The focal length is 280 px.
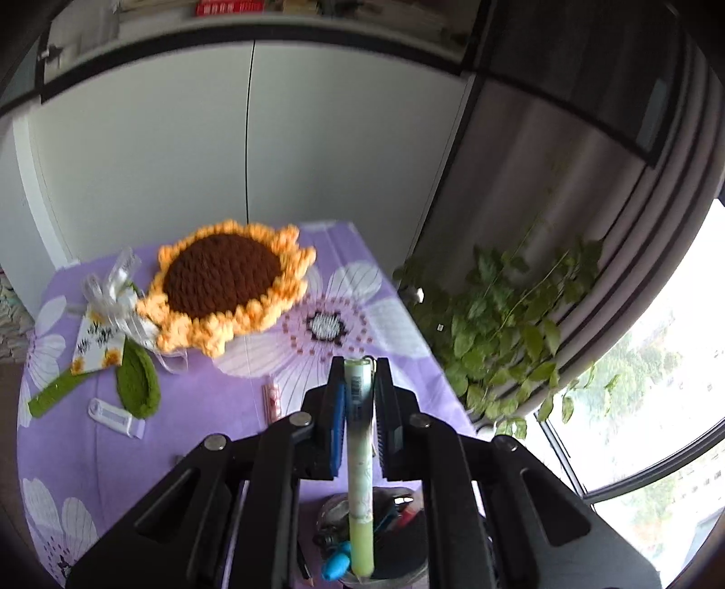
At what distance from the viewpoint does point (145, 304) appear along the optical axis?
0.723ft

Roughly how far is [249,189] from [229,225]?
11.23 inches

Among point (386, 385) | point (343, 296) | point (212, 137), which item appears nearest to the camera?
point (386, 385)

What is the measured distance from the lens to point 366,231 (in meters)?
0.80

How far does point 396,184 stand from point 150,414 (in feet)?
2.39

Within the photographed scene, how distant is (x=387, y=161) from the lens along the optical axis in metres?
0.64

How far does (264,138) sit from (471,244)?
61.7cm

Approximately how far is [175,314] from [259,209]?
1.432ft

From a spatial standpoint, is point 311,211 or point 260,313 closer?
point 260,313

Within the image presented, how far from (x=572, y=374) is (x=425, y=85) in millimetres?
782

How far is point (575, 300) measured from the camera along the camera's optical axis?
0.47 metres

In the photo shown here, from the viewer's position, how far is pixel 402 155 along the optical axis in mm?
645

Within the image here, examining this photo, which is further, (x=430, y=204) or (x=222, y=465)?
(x=430, y=204)

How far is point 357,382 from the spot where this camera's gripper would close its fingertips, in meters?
0.03

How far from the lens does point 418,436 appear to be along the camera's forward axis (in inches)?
2.89

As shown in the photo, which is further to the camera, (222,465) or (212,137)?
(212,137)

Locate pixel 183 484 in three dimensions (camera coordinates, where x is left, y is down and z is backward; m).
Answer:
(0.045, 0.047, -0.047)

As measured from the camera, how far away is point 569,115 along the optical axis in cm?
38.1

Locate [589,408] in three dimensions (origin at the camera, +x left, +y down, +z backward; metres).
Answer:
(-1.008, 0.503, -0.865)

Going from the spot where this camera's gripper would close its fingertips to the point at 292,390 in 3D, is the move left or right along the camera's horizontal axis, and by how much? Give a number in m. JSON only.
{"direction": "left", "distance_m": 0.070}

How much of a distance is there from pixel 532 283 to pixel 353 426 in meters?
0.60

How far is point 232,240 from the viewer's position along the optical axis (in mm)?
263

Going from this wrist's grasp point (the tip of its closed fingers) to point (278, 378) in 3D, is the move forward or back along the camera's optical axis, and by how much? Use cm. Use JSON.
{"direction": "forward", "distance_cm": 13.4}

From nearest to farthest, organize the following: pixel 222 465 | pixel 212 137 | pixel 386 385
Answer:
pixel 222 465
pixel 386 385
pixel 212 137

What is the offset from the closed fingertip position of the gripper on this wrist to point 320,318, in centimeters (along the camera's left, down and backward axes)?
(5.1, -0.9, -19.5)

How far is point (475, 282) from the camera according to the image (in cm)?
52.2

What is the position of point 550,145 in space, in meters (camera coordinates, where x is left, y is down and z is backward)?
(-0.423, -0.343, -0.456)
